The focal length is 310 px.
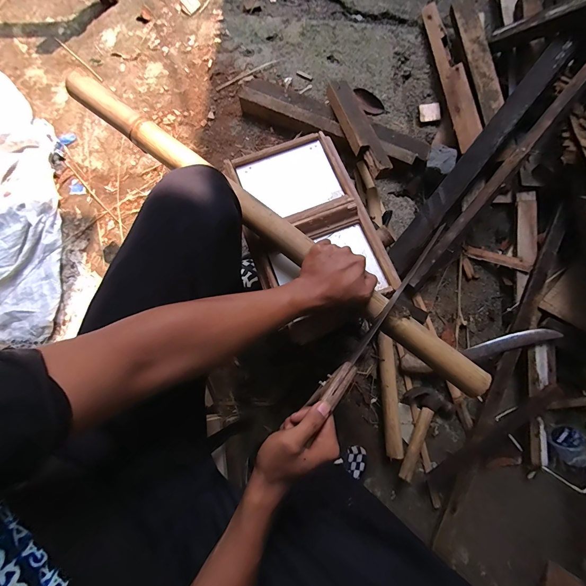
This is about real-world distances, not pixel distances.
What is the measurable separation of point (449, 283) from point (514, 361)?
0.234 m

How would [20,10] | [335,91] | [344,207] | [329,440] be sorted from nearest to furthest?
1. [329,440]
2. [344,207]
3. [335,91]
4. [20,10]

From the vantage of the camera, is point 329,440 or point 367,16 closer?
point 329,440

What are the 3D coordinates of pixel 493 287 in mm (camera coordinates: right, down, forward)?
(534, -13, 829)

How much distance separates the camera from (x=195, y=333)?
1.070 feet

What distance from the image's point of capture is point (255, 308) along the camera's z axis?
37.8 centimetres

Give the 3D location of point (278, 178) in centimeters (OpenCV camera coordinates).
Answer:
(-2.9, -23.1, 62.7)

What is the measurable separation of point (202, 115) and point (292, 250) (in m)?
0.721

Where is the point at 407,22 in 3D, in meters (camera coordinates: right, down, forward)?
(0.379, -0.895, 1.027)

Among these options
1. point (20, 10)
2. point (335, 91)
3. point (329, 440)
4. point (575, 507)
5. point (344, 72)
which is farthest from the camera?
point (20, 10)

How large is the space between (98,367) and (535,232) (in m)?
0.966

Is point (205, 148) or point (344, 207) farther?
point (205, 148)

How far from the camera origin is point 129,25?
103.5 cm

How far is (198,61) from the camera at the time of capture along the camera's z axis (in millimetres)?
996

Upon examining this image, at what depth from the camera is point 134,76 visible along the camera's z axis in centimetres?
100.6

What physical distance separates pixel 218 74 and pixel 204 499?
1130mm

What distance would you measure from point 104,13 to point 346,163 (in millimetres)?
991

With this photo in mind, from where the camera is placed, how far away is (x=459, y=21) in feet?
2.942

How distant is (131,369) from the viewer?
0.893 feet

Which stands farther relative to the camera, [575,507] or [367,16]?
[367,16]

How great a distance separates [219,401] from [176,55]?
1.089 m

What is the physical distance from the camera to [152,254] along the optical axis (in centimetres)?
38.0

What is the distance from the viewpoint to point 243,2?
1049mm
